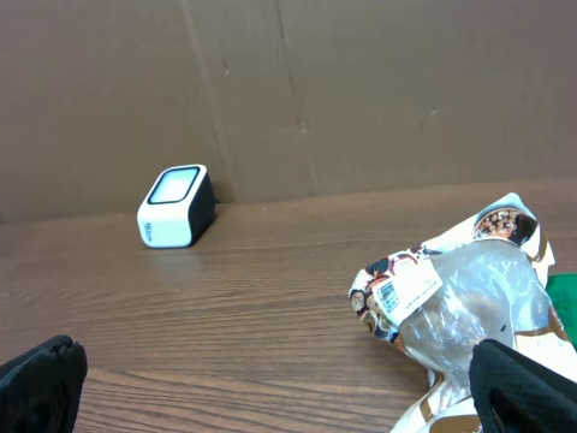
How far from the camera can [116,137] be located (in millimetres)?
719

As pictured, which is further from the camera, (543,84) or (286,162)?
(286,162)

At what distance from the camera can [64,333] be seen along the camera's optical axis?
0.45 meters

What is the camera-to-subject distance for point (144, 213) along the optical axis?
581 mm

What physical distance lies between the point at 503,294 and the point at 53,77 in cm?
77.7

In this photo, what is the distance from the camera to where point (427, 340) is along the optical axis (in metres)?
0.26

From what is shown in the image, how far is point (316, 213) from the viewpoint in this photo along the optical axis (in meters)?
0.59

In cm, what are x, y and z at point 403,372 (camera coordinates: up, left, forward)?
(-12.2, -9.0, 30.7)

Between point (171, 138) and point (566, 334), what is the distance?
0.63 meters

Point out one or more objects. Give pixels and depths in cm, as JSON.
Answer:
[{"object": "printed snack packet", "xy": [409, 279], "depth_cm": 28.1}, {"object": "cardboard wall", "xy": [385, 84], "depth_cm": 55.2}]

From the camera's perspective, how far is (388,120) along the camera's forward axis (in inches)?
22.62

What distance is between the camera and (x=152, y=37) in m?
0.61

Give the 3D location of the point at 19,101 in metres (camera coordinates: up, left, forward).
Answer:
(0.221, 0.517, 0.739)

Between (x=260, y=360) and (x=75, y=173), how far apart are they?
638 millimetres

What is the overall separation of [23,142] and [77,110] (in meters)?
0.17

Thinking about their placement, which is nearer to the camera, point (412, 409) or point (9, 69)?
point (412, 409)

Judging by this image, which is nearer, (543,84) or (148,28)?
(543,84)

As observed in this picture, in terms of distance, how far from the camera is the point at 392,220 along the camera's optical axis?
0.53 m
